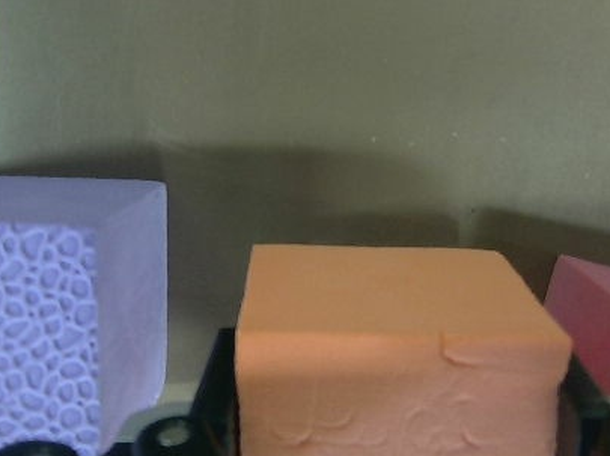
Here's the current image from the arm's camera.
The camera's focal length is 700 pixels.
1. How far are the gripper fingertips from the orange block seen at (402, 370)?
32 millimetres
2. In this picture, the purple block seen at (6, 295) is left of the gripper or right?
left
3. How big a vertical shift, in the gripper's own frame, aims the gripper at the purple block seen at (6, 295)?
up 22 millimetres
